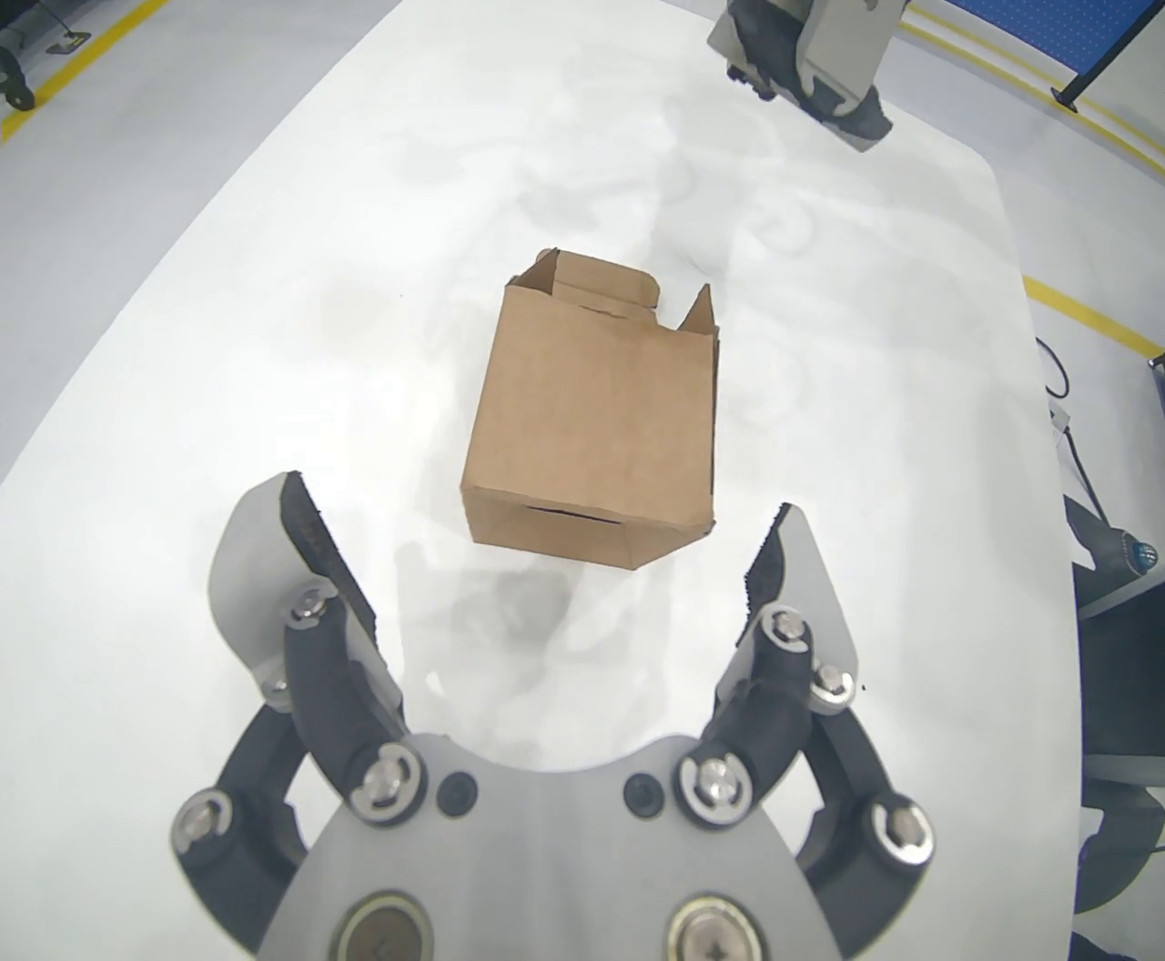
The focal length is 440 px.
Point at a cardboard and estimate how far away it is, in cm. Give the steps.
Pixel: (588, 459)
Edges: (482, 390), (713, 430)
Size in the image = sqrt((713 - 482)^2 + (430 - 390)^2) = 234 px
Real size: about 8.0 cm
Depth = focal length * real size / size in the image = 440 * 8.0 / 234 = 15.0 cm
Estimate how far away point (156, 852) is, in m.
0.145
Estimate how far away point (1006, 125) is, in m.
1.727
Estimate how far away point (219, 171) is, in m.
1.027
